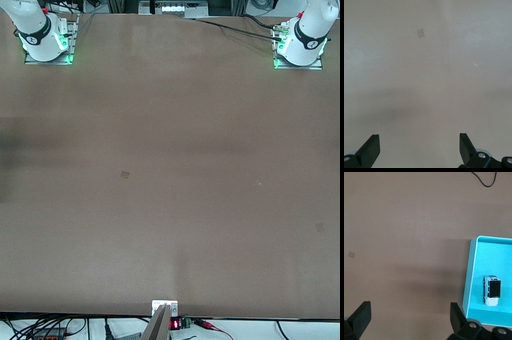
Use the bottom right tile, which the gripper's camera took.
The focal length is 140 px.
sideways move needed to align with the bin at [469, 280]? A rough figure will do. -> 20 centimetres to the right
how far do the fingers have to go forward to get to the bin at [469, 280]
A rough figure will do. -> roughly 34 centimetres
